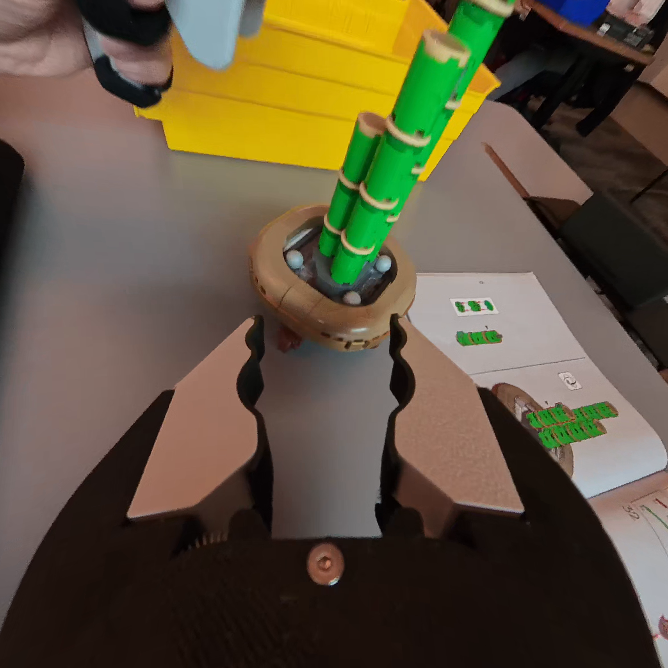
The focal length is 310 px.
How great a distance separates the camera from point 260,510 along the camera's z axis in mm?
150

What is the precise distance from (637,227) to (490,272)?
0.550ft

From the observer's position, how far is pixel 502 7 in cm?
10.0

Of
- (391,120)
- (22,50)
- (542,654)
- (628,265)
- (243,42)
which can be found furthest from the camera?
(628,265)

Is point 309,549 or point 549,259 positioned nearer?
point 309,549

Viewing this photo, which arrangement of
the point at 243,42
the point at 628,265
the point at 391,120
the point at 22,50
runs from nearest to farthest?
the point at 391,120
the point at 22,50
the point at 243,42
the point at 628,265

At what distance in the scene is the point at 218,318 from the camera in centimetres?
20.2

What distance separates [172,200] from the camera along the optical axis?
24.4 cm

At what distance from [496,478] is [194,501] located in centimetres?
6.3

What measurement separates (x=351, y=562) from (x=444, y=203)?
377 millimetres

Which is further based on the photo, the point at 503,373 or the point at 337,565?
the point at 503,373

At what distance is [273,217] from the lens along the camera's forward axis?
26.6 cm

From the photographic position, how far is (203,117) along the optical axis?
0.255m

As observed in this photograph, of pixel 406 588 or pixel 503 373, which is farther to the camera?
pixel 503 373

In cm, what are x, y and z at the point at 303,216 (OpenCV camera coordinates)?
(-1.9, -6.9, 19.0)

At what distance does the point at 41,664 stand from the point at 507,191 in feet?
1.684

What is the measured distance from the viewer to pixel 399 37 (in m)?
0.400

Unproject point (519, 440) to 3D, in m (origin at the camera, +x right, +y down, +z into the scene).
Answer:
(0.044, 0.026, 0.075)

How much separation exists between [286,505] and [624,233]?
1.403ft

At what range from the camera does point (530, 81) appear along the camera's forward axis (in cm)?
207.1

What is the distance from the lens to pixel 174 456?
71 mm

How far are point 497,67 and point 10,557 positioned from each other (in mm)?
3074

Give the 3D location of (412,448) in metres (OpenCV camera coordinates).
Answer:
(0.018, 0.027, 0.073)
